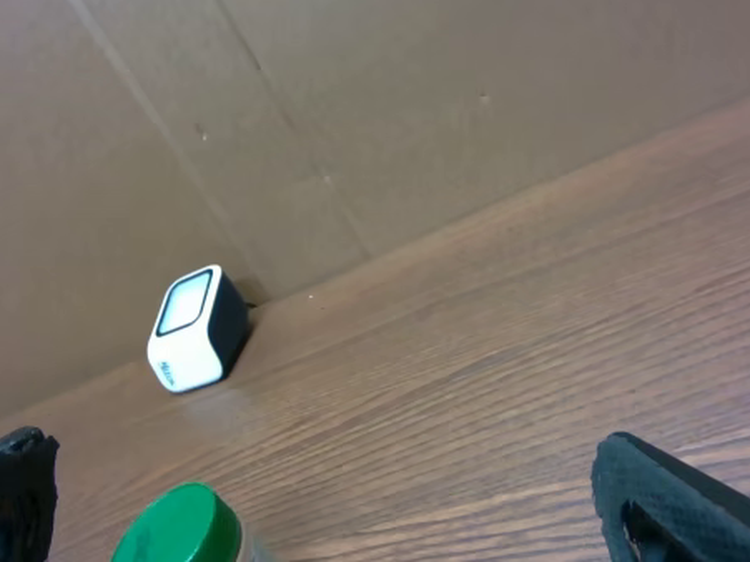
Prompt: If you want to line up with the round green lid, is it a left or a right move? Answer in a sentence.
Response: I'm going with left.

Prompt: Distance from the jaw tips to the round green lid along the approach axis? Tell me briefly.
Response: 11.9 cm more.

